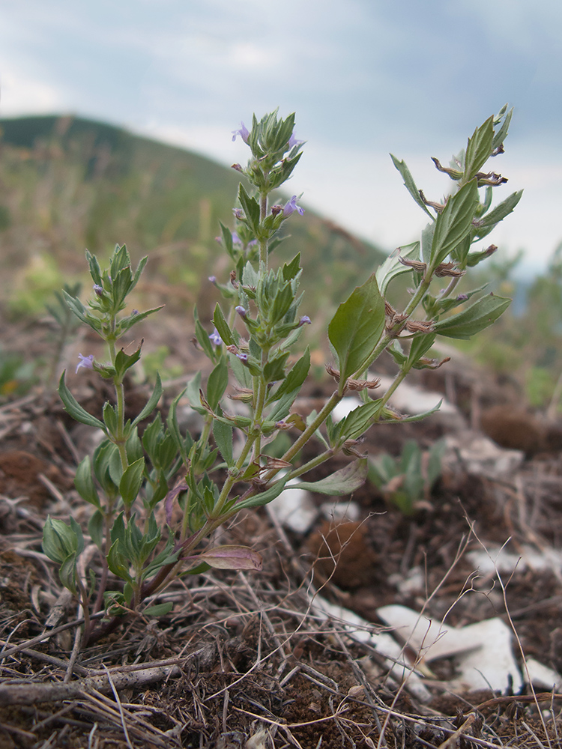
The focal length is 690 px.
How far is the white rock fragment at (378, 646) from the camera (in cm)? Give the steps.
Edge pixels: (310, 597), (431, 697)
Real size ≈ 6.4 cm
Apparent size = √((431 - 310)² + (697 - 597)²) = 157 px
Distance from the camera = focal length · real size / apparent size = 690 · 6.4 / 157 = 28.1 cm
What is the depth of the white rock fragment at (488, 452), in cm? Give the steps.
Edge pixels: (444, 441), (523, 459)
Real size ≈ 5.7 cm
Apparent size = √((523 - 444)² + (459 - 441)²) = 81 px
Distance from the camera = focal length · real size / apparent size = 690 · 5.7 / 81 = 48.6 cm
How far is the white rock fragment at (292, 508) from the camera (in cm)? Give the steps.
Edge pixels: (281, 492), (310, 527)
Real size ≈ 2.4 cm
Apparent size = √((310 - 281)² + (527 - 492)²) = 45 px
Distance from the camera = focal length · real size / apparent size = 690 · 2.4 / 45 = 36.8 cm
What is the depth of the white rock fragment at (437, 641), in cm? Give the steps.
Edge pixels: (377, 615), (510, 632)
Real size ≈ 5.8 cm
Apparent size = √((510 - 377)² + (632 - 615)²) = 134 px
Distance from the camera = focal length · real size / apparent size = 690 · 5.8 / 134 = 29.9 cm
